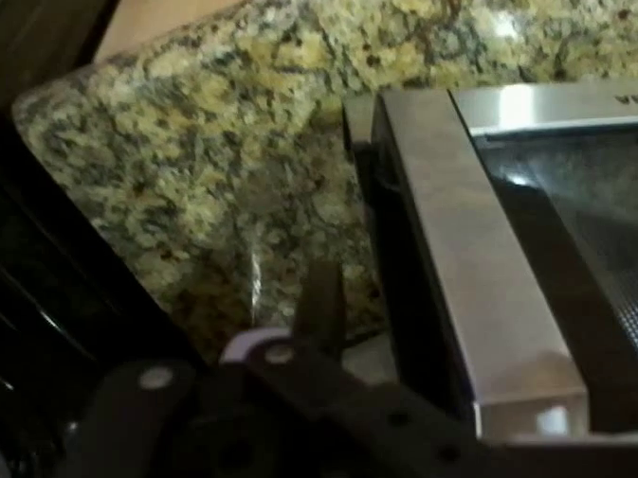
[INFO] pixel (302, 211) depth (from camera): 39.0 centimetres
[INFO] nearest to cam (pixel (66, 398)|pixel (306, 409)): Pixel (306, 409)
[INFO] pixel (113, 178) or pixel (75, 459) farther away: Pixel (113, 178)
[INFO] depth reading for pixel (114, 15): 57.4 centimetres
